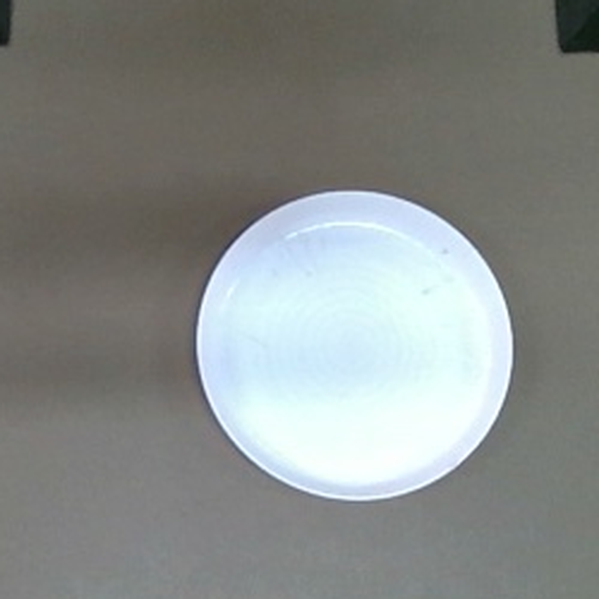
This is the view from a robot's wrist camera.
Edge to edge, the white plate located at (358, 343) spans 185 mm.
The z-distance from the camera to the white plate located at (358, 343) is 552 mm.
